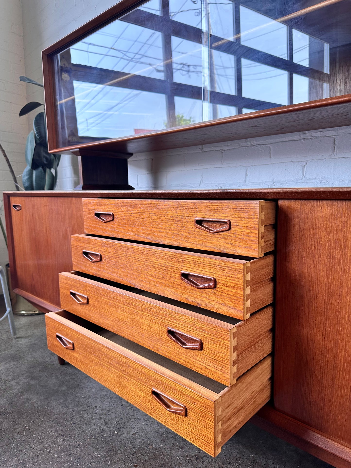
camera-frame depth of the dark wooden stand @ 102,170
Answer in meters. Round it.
1.99
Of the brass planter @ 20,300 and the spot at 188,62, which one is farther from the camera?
brass planter @ 20,300
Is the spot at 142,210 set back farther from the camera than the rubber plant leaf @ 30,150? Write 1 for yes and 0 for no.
0
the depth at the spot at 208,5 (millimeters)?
1439
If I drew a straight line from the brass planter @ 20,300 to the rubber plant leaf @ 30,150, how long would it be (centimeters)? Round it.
87
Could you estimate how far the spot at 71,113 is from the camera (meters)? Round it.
2.01
